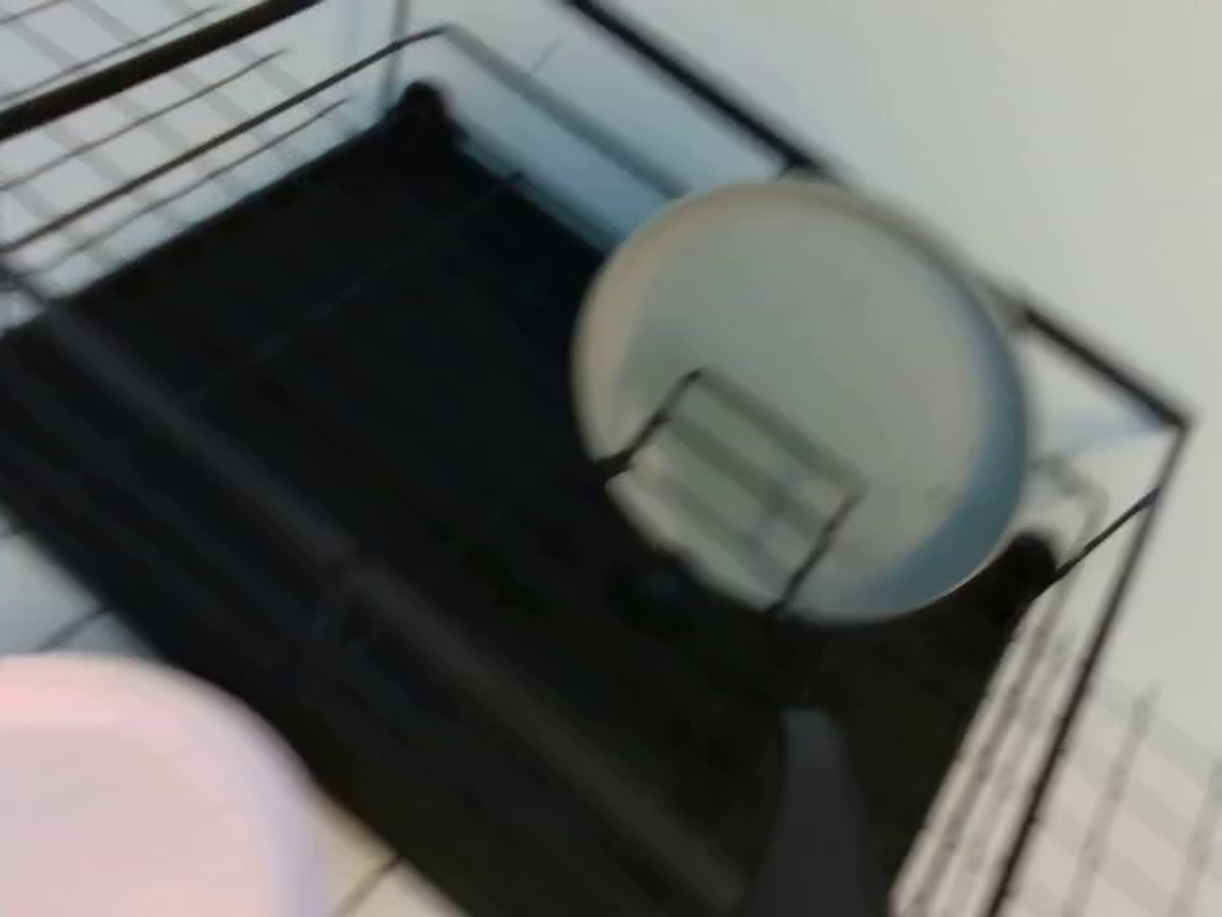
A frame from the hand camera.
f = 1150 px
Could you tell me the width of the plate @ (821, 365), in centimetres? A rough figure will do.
About 20 cm.
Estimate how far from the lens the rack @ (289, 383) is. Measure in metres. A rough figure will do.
About 0.50 m.
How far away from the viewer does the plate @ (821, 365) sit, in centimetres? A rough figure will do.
About 51 cm.
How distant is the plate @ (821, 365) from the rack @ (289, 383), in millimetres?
About 233 mm.
